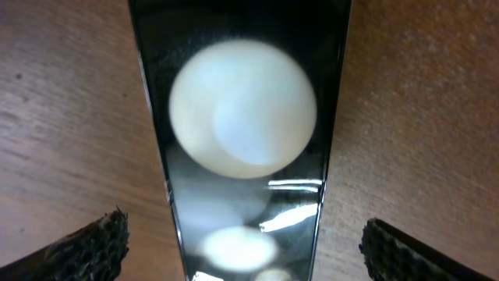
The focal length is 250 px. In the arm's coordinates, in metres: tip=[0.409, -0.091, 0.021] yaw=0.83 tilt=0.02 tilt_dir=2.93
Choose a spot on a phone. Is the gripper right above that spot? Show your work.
Phone: at (246, 219)
Where the gripper would land: (248, 189)
Error right in the image ≈ 0.000 m
Error up in the image ≈ -0.019 m
Image right, in the arm's axes = (cos(yaw), sin(yaw)) = (cos(0.83), sin(0.83)) = (0.675, 0.738)
Image up, in the arm's axes = (-sin(yaw), cos(yaw)) = (-0.738, 0.675)
Move = error right * image right + error up * image up = 0.000 * (0.675, 0.738) + (-0.019) * (-0.738, 0.675) = (0.014, -0.013) m
Goal = tip + move = (0.409, -0.091) + (0.014, -0.013) = (0.423, -0.104) m
Length of the move = sqrt(0.014^2 + (-0.013)^2) = 0.019 m
Lined up (within 0.02 m)? 0.019 < 0.02, so yes
